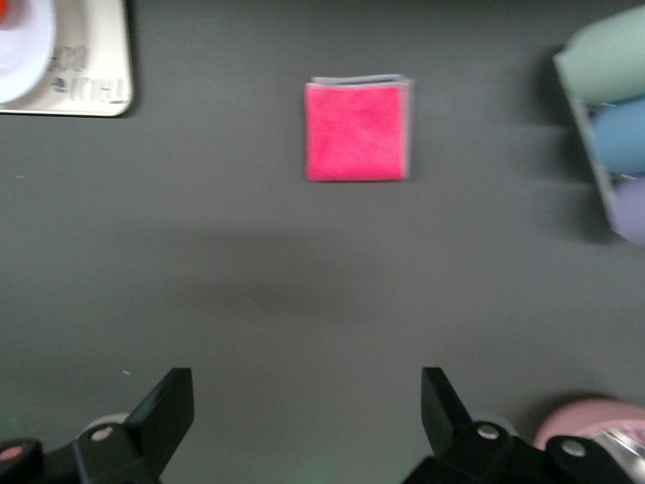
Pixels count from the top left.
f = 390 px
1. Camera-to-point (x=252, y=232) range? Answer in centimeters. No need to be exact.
53 cm
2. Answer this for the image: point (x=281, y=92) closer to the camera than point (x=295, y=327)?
yep
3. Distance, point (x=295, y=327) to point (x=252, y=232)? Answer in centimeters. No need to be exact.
15 cm
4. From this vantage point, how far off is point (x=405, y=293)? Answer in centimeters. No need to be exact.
53 cm
